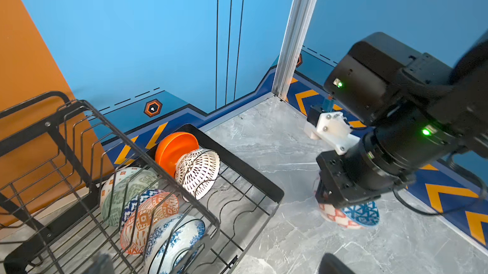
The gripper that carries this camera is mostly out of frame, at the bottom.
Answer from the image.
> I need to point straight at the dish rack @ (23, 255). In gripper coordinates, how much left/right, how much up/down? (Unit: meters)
left by 0.328, then down by 0.233
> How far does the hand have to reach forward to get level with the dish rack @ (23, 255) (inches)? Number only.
7.4
